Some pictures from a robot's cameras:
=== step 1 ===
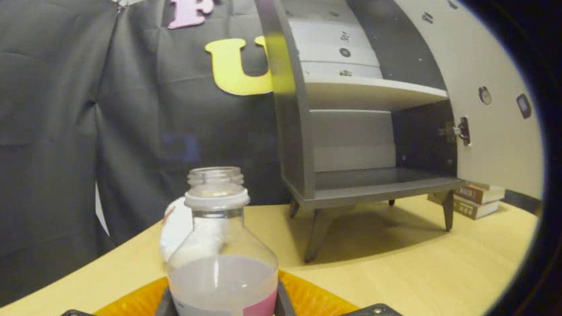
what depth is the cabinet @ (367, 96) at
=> 15.5 inches
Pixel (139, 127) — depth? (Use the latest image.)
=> 25.9 inches
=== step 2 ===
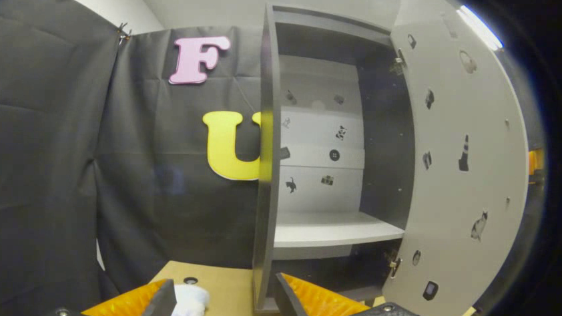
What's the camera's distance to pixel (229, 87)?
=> 36.0 inches
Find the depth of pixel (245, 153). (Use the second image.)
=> 33.8 inches
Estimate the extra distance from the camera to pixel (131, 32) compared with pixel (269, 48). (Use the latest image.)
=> 17.2 inches
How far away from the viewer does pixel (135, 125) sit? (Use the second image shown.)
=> 30.2 inches
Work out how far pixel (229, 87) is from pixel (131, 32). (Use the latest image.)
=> 33.5 inches
